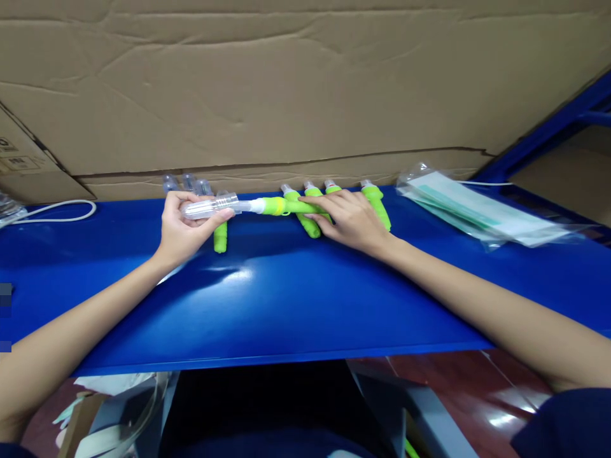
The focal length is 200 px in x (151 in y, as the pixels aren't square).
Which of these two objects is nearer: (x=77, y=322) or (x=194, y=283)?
(x=77, y=322)

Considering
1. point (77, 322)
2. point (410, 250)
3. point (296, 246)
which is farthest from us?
point (296, 246)

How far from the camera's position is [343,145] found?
43.9cm

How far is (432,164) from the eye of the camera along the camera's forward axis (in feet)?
1.80

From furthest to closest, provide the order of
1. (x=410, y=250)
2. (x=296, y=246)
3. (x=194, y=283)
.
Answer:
(x=296, y=246) > (x=410, y=250) > (x=194, y=283)

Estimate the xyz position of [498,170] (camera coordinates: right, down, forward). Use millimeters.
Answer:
(407, -174, 624)

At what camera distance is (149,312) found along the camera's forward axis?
208 millimetres

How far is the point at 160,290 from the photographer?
231mm

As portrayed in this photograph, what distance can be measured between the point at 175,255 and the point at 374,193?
0.41 m

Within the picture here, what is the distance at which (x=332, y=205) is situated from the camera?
297 millimetres

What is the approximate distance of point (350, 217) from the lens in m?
0.30

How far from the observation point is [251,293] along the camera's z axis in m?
0.28

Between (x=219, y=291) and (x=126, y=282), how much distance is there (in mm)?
121

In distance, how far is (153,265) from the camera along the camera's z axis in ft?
0.65

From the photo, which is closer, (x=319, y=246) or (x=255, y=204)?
(x=255, y=204)

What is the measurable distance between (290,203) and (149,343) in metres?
0.29

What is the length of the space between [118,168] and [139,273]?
0.29 m

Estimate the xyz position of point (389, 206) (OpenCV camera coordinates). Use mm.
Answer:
(177, -69, 549)

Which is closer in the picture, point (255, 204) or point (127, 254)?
point (255, 204)

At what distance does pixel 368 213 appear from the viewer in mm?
313

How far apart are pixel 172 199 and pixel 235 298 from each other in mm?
195

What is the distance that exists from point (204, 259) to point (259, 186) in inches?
9.71

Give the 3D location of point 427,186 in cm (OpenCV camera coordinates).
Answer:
(23.3, -11.4, 51.9)
